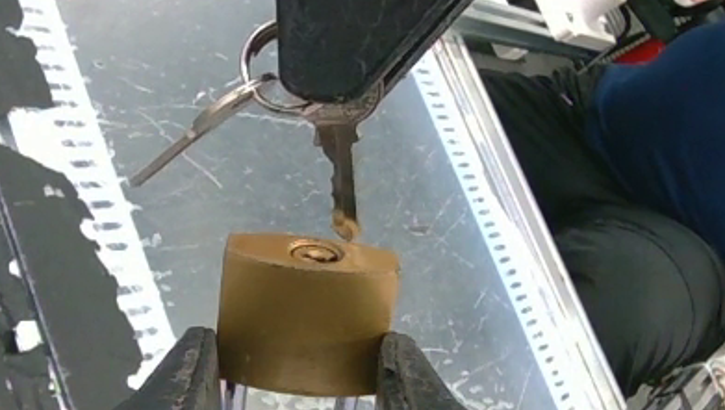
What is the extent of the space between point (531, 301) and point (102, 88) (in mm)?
397

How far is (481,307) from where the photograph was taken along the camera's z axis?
605mm

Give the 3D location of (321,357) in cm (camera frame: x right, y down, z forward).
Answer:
(-0.7, 2.6, 13.6)

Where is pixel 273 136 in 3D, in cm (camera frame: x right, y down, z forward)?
(-5.7, -4.2, 50.6)

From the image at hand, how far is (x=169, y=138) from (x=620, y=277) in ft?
1.65

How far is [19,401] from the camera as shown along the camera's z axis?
0.31 metres

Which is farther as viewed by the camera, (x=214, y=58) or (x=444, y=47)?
(x=444, y=47)

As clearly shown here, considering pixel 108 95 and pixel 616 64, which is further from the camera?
pixel 616 64

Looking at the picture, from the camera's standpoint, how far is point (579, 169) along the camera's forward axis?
1.00 m

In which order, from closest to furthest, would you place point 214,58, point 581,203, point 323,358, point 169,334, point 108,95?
point 323,358 < point 169,334 < point 108,95 < point 214,58 < point 581,203

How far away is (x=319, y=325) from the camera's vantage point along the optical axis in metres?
0.13

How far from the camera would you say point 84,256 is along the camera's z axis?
359 millimetres

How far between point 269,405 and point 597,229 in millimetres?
530

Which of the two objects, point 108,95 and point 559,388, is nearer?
point 108,95

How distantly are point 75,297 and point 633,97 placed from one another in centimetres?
82.7

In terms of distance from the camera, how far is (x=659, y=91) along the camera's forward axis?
0.99m

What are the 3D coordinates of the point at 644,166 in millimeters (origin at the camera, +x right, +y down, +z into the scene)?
(331, -44, 979)

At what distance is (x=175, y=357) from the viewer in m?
0.12

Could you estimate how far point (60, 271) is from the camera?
34.5 centimetres

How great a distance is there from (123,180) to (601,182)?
2.392ft

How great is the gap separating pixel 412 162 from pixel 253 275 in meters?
0.50

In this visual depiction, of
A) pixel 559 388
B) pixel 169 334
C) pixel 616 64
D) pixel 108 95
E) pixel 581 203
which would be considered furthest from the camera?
pixel 616 64

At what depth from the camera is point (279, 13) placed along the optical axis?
120mm
